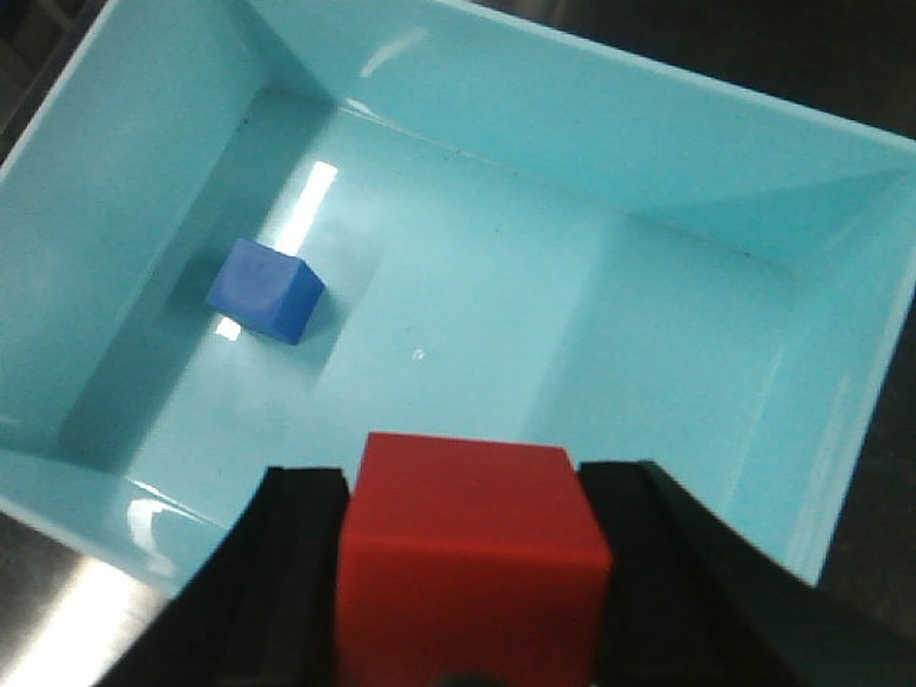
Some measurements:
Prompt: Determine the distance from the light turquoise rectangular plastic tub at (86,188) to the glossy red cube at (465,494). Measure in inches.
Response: 11.0 in.

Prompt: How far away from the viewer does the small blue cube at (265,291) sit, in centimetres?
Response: 32.2 cm.

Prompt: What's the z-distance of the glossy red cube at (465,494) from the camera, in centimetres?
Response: 10.0 cm.

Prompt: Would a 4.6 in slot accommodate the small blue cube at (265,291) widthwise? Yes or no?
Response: Yes.

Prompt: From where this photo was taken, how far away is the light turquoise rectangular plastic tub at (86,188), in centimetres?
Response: 31.1 cm.

